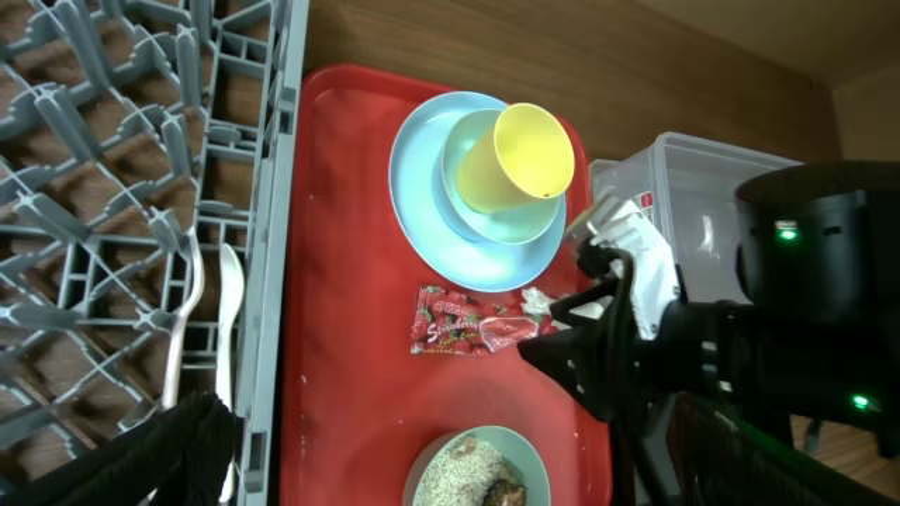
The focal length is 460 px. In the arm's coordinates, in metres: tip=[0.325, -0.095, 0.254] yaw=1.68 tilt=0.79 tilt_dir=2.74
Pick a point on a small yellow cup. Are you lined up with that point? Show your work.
Small yellow cup: at (533, 152)
Where the gripper would land if it went straight down: (285, 369)
Error right in the image ≈ 0.158 m
Error up in the image ≈ 0.165 m
Image right, in the arm's axes = (cos(yaw), sin(yaw)) = (cos(1.68), sin(1.68)) = (-0.109, 0.994)
Image up, in the arm's axes = (-sin(yaw), cos(yaw)) = (-0.994, -0.109)
Move = error right × image right + error up × image up = 0.158 × (-0.109, 0.994) + 0.165 × (-0.994, -0.109) = (-0.181, 0.139) m
Goal = tip + move = (0.325, -0.095) + (-0.181, 0.139) = (0.144, 0.044) m
Distance to move = √((-0.181)² + 0.139²) = 0.228 m
Lined up (within 0.02 m)? 0.228 ≥ 0.02, so no
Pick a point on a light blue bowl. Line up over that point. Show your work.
Light blue bowl: at (529, 221)
Where the gripper would land if it went straight down: (285, 369)
Error right in the image ≈ 0.189 m
Error up in the image ≈ 0.126 m
Image right, in the arm's axes = (cos(yaw), sin(yaw)) = (cos(1.68), sin(1.68)) = (-0.109, 0.994)
Image up, in the arm's axes = (-sin(yaw), cos(yaw)) = (-0.994, -0.109)
Move = error right × image right + error up × image up = 0.189 × (-0.109, 0.994) + 0.126 × (-0.994, -0.109) = (-0.146, 0.174) m
Goal = tip + move = (0.325, -0.095) + (-0.146, 0.174) = (0.179, 0.079) m
Distance to move = √((-0.146)² + 0.174²) = 0.227 m
Lined up before the move (within 0.02 m)? 0.227 ≥ 0.02, so no
